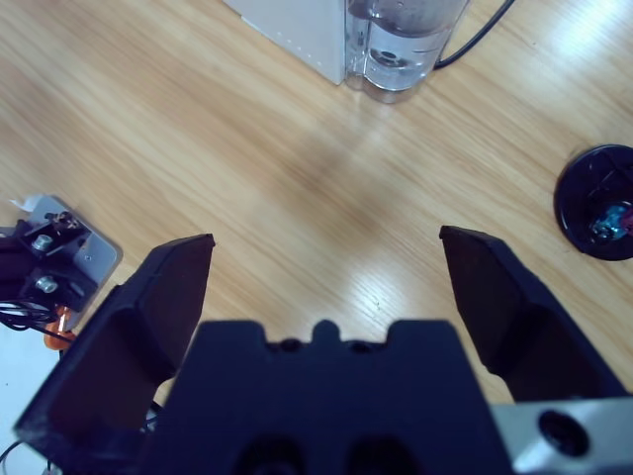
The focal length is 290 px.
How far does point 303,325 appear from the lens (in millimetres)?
302

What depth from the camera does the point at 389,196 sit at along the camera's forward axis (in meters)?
0.29

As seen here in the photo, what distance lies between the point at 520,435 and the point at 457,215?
0.27 meters

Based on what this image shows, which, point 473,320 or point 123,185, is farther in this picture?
point 123,185

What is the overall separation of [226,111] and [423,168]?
0.688 ft

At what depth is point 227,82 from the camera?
0.990 feet

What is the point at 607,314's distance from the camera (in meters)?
0.28

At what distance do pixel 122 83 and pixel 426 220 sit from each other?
0.35 m

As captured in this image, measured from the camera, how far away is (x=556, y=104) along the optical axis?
0.924 ft

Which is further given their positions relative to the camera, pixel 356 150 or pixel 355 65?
pixel 356 150

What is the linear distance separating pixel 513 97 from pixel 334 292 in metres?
0.26

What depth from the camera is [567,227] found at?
27.6 cm

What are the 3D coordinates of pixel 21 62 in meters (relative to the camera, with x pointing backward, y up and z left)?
(-0.316, 0.217, 0.349)

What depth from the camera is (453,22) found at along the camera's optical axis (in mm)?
199

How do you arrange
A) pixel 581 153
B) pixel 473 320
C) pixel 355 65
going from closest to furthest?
pixel 473 320 < pixel 355 65 < pixel 581 153

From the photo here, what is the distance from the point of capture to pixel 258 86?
300 millimetres

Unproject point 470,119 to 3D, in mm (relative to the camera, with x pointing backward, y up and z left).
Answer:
(-288, 130, -143)

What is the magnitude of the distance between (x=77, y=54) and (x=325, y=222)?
330mm

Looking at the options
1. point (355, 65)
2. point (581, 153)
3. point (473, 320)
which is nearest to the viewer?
point (473, 320)

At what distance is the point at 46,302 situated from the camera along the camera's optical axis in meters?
0.28

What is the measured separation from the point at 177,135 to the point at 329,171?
164 mm

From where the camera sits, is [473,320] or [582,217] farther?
[582,217]

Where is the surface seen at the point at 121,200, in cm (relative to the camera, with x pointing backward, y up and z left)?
(-31.1, 5.4, 21.6)
